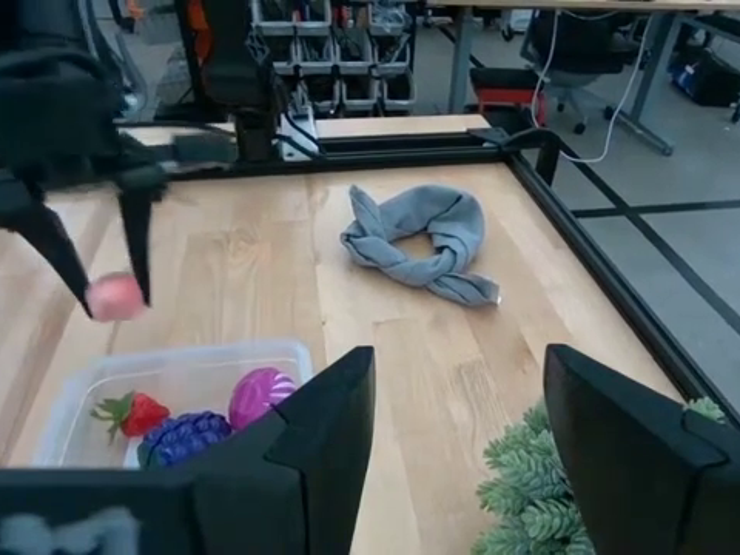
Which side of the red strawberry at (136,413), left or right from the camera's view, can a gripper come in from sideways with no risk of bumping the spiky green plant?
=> Left
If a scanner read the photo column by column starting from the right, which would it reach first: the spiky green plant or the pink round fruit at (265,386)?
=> The spiky green plant
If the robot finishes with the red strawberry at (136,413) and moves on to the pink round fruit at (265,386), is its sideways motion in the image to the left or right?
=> Right
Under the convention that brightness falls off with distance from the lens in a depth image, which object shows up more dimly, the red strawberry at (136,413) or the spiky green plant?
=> The red strawberry
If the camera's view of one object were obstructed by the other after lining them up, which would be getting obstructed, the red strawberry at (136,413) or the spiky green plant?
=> The red strawberry
